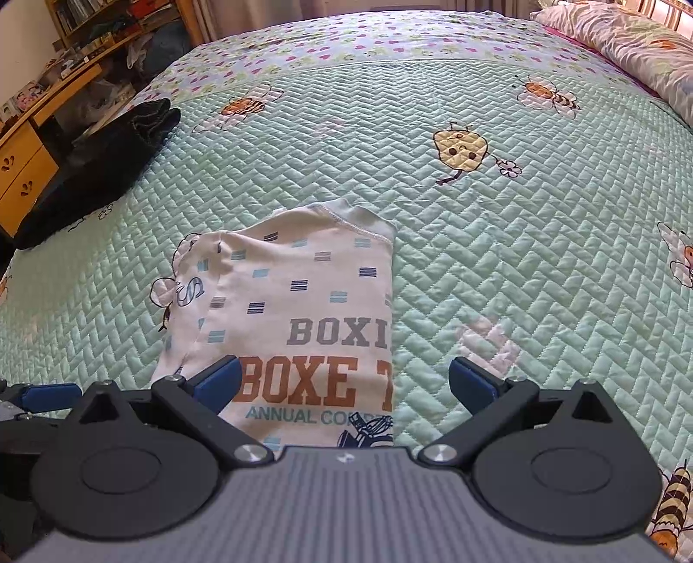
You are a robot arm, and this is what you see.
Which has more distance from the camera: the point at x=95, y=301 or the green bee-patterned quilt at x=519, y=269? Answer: point at x=95, y=301
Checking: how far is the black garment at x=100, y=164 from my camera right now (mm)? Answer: 375
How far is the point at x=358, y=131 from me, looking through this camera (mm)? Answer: 399
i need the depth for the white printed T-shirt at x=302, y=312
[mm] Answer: 231
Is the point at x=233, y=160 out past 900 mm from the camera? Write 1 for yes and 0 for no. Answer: 0
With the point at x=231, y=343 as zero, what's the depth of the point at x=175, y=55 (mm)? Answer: 1198
